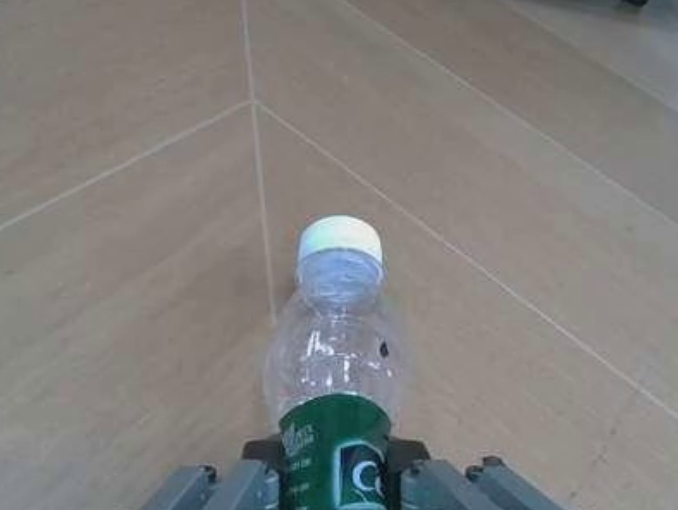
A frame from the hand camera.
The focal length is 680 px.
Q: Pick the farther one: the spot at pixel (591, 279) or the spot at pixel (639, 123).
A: The spot at pixel (639, 123).
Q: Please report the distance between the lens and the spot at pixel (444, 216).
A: 34.2 centimeters.
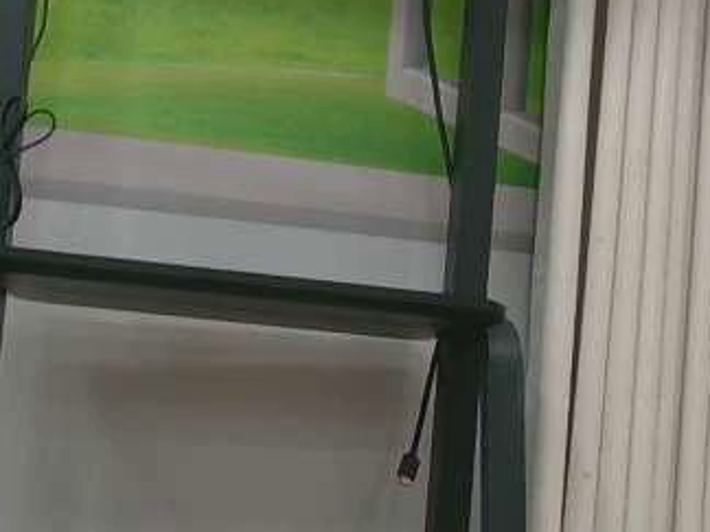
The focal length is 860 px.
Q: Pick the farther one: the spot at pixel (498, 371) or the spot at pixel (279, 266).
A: The spot at pixel (279, 266).
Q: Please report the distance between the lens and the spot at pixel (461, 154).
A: 100.4 centimeters.
